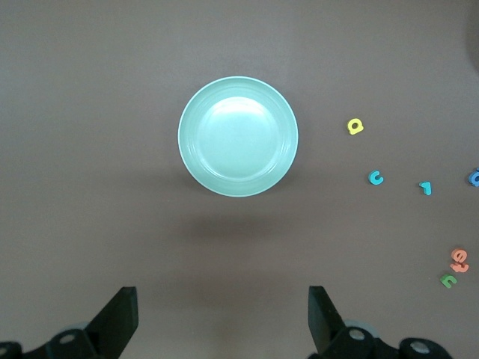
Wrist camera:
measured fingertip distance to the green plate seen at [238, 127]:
37 cm
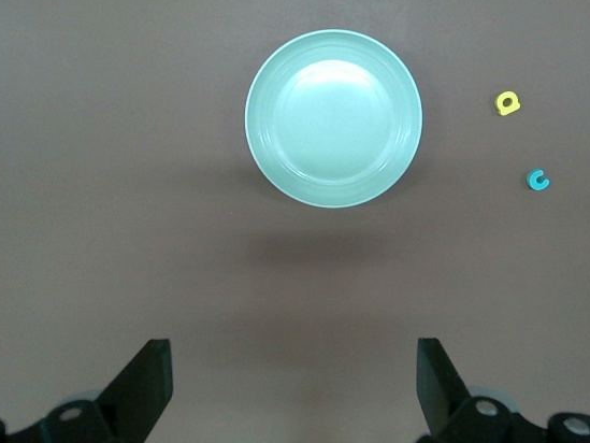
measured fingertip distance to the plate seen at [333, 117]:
35 cm
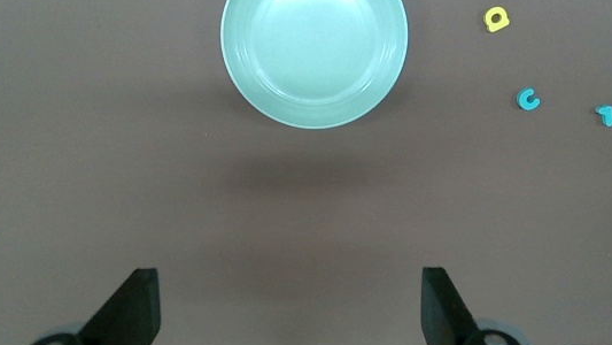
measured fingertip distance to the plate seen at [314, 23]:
36 cm
